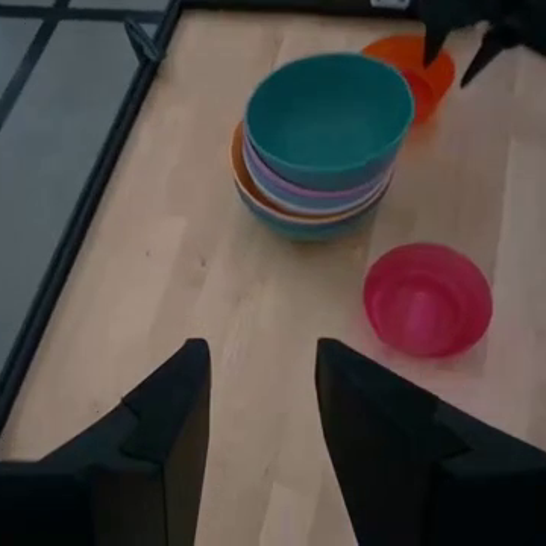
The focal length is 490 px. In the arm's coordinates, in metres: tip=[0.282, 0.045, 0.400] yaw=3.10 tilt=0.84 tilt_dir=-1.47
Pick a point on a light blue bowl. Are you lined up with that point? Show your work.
Light blue bowl: at (329, 106)
Where the gripper would land if lowered vertically: (304, 490)
Gap right in the picture ~ 0.055 m
Gap up in the picture ~ 0.348 m
Picture right, in the arm's axes = (cos(yaw), sin(yaw)) = (cos(3.10), sin(3.10)) = (-0.999, 0.042)
Picture up, in the arm's axes = (-sin(yaw), cos(yaw)) = (-0.042, -0.999)
Move = gap right * picture right + gap up * picture up = 0.055 * (-0.999, 0.042) + 0.348 * (-0.042, -0.999) = (-0.070, -0.345) m
Target = tip + move = (0.282, 0.045) + (-0.070, -0.345) = (0.212, -0.300) m
Distance to move = sqrt((-0.070)**2 + (-0.345)**2) = 0.352 m
Lined up (within 0.02 m)? 0.352 >= 0.02, so no
